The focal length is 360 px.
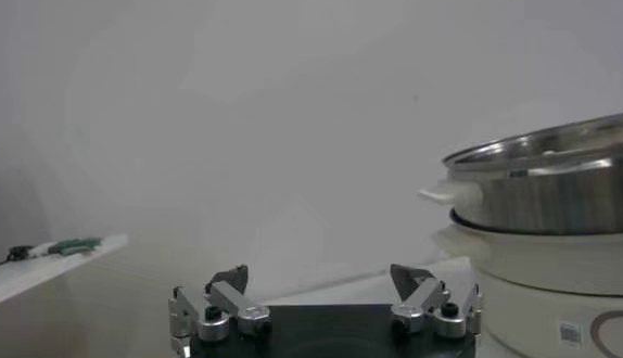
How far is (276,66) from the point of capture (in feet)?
2.26

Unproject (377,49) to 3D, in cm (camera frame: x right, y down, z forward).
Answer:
(12.4, -24.4, 68.2)

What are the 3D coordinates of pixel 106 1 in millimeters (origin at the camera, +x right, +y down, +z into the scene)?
(-397, -343, 682)

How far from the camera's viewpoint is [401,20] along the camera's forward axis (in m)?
0.68

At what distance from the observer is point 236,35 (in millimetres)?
684

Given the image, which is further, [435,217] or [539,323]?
[435,217]

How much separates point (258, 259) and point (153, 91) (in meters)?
0.39

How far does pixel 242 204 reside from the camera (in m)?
0.71

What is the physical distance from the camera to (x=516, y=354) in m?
0.39

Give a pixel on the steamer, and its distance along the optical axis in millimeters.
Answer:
(559, 184), 305 millimeters

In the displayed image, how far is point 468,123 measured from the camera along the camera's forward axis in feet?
2.27

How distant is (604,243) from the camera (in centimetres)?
29.6

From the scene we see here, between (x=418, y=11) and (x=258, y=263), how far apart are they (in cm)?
57.6

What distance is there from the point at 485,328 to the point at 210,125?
1.871ft

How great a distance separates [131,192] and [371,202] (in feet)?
1.59

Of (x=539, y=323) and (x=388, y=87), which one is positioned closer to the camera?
(x=539, y=323)

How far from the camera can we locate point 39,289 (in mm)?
738
